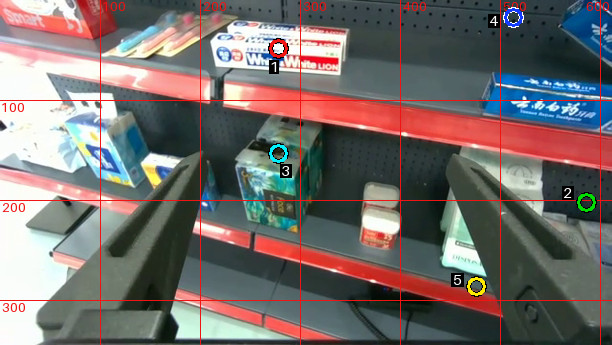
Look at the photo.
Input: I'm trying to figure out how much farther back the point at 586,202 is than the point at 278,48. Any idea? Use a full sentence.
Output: How much farther the point at 586,202 is than the point at 278,48 from the camera: 10.7in.
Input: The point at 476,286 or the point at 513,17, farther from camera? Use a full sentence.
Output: Comparing the point at 476,286 with the point at 513,17, the object at greater depth is the point at 476,286.
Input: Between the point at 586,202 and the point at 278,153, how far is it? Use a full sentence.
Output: The point at 278,153 and the point at 586,202 sit about 29.3in from each other.
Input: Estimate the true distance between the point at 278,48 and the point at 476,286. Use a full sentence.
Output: The distance of the point at 278,48 from the point at 476,286 is about 23.8in.
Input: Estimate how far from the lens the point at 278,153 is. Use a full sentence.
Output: In camera coordinates, the point at 278,153 has a depth of 25.8in.
